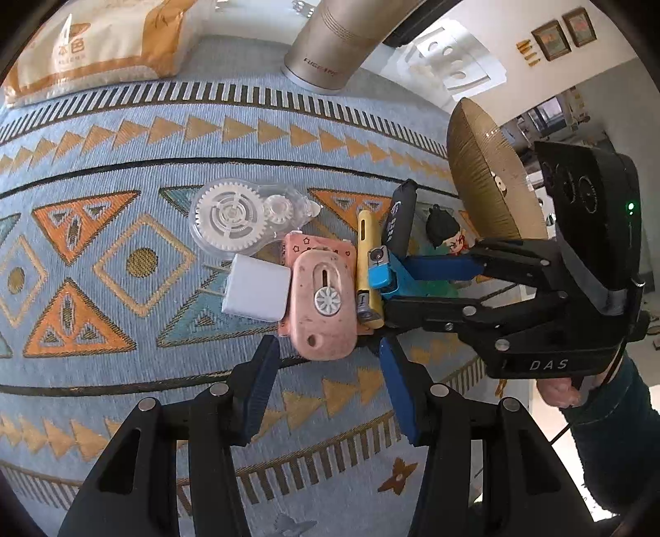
pixel (x=502, y=345) camera depth: 9 centimetres
pixel (x=236, y=434) camera depth: 6 centimetres
pixel (x=468, y=341) camera depth: 11 centimetres
pixel (x=273, y=189) camera depth: 15 centimetres
